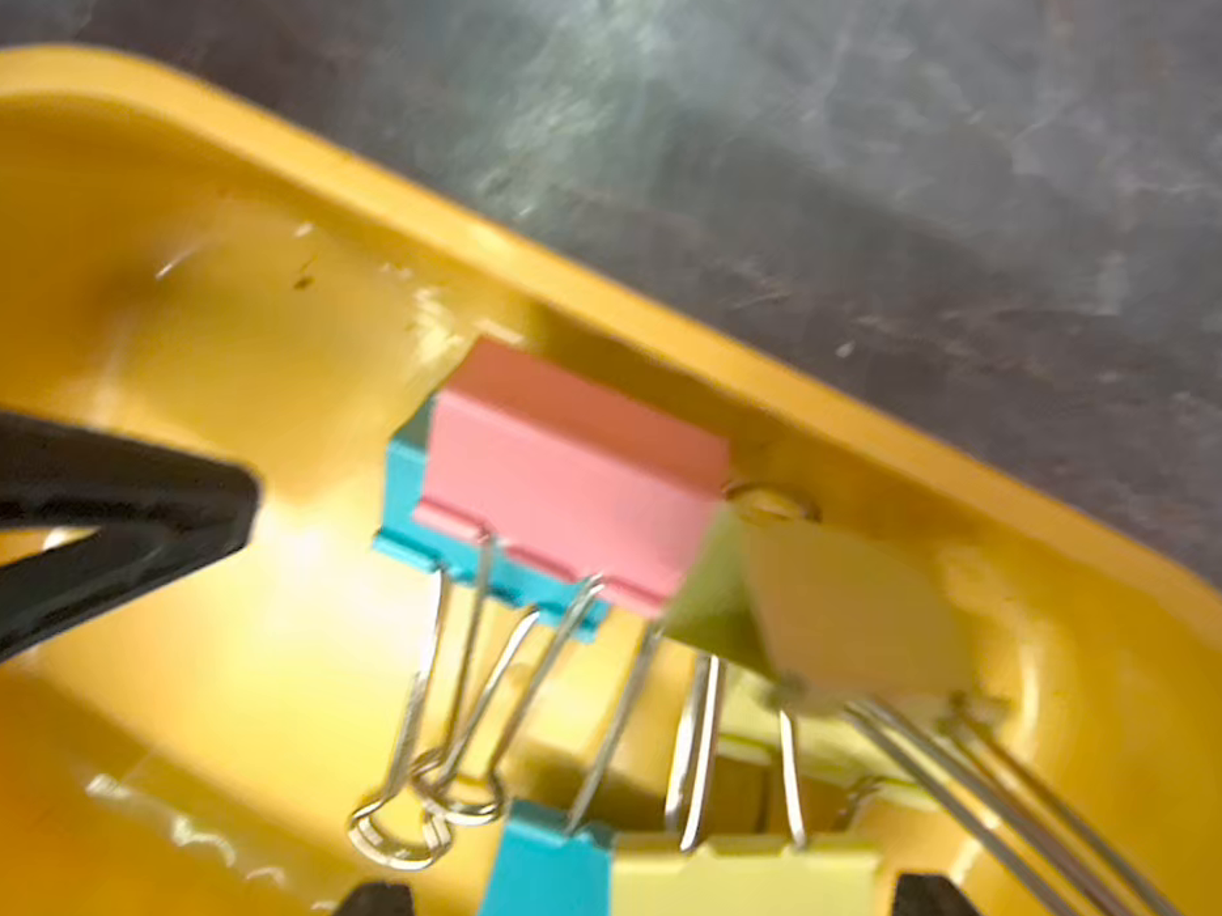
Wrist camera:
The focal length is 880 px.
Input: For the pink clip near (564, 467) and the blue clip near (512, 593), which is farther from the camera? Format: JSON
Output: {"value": "blue clip"}
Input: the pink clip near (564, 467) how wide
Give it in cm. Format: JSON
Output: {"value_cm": 3.6}
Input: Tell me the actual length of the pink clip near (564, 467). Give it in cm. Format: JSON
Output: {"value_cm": 5.2}
